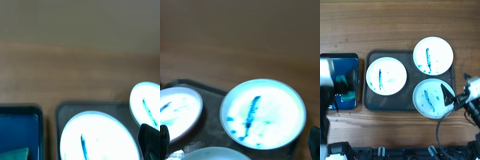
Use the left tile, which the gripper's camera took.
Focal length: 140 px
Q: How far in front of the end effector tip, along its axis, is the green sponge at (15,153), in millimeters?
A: 121 mm along the approach axis.
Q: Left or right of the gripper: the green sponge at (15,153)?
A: I'd say left.
